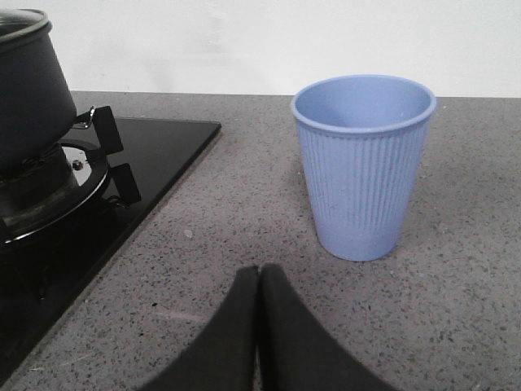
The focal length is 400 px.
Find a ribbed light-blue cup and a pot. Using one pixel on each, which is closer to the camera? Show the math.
Ribbed light-blue cup: at (359, 217), depth ≈ 24.0 cm
Pot: at (37, 105), depth ≈ 30.8 cm
Depths: 24.0 < 30.8
Answer: ribbed light-blue cup
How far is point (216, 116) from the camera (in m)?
0.50
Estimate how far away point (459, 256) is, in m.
0.27
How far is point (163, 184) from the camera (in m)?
0.37
